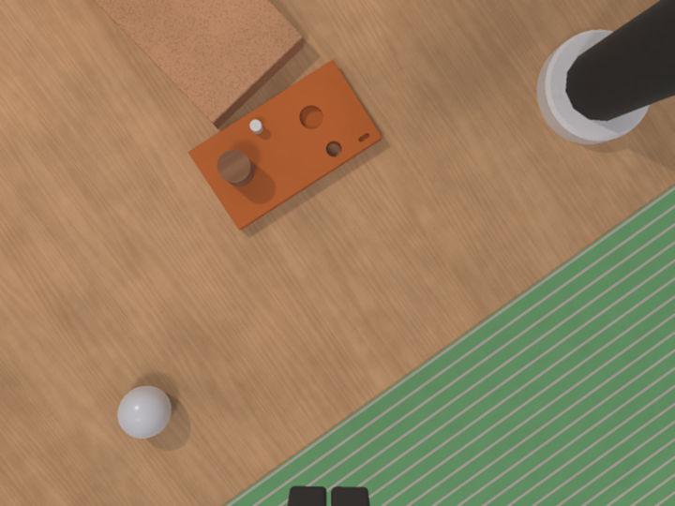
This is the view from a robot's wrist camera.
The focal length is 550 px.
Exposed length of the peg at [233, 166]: 3.0 cm
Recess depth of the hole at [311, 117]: 0.8 cm
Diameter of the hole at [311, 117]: 1.9 cm
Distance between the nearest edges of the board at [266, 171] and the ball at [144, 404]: 14.2 cm
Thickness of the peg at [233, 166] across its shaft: 2.5 cm
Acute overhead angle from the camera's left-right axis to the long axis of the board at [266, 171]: 33°
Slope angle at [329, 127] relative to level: 0°
